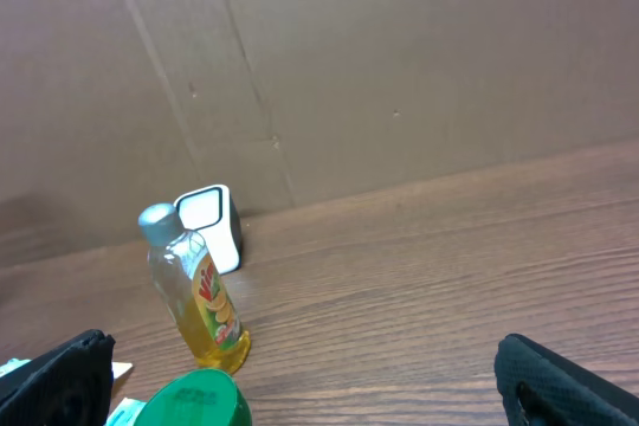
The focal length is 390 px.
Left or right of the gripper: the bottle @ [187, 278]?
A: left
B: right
A
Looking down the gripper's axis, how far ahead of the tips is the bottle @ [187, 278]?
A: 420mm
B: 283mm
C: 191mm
C
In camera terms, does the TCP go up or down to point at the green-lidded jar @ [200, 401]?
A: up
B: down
B
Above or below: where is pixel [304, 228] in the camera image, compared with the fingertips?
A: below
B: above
B
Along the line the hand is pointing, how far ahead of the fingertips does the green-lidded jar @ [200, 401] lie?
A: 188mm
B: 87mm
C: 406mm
B
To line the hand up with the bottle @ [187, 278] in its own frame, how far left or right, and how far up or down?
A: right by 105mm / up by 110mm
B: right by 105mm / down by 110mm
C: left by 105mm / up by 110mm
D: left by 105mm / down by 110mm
D
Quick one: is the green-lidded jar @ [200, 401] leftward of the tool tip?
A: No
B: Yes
B
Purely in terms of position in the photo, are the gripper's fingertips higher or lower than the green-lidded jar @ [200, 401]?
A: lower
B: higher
B
